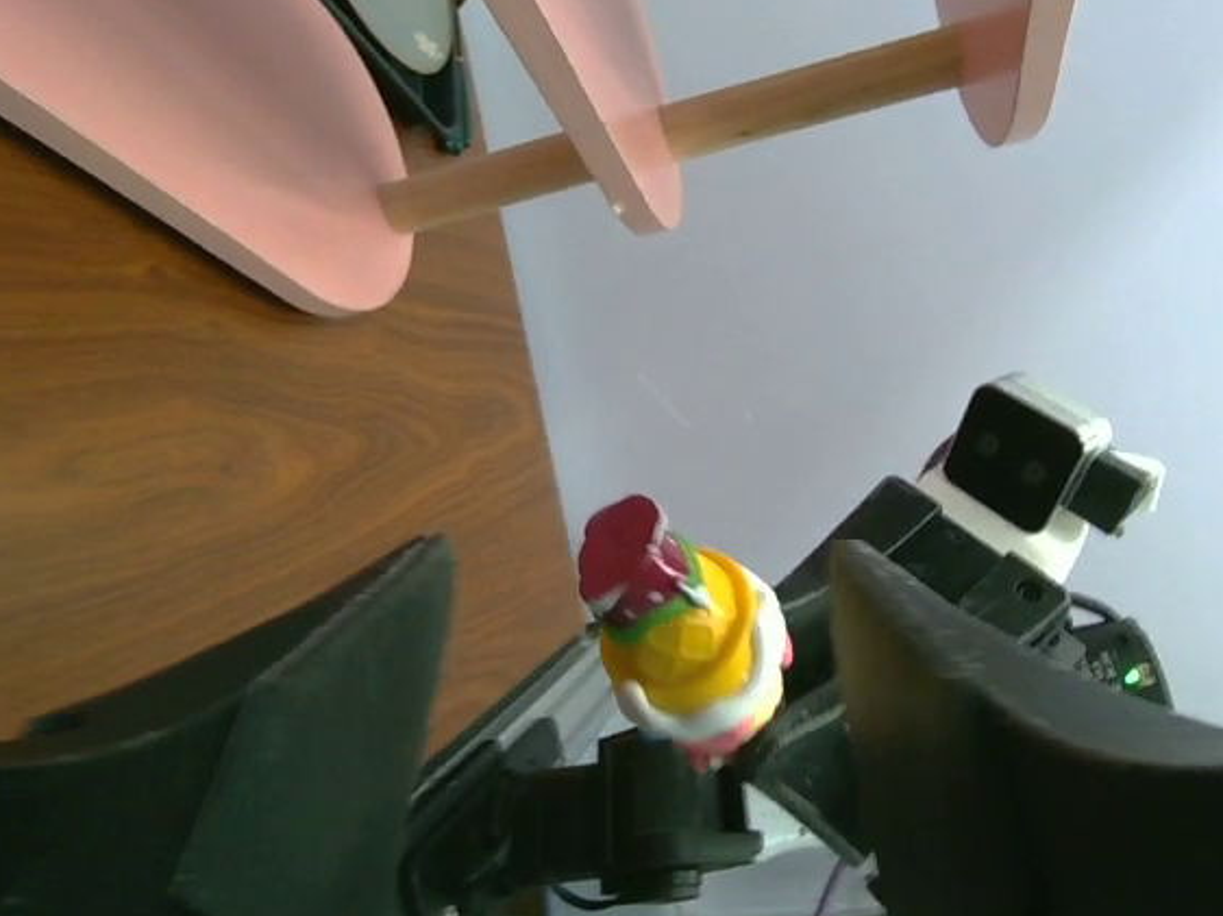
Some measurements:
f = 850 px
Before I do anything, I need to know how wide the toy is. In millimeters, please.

around 37 mm

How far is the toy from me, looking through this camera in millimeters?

around 161 mm

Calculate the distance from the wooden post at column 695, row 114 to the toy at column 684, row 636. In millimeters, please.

around 341 mm

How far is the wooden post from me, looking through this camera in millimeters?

around 437 mm

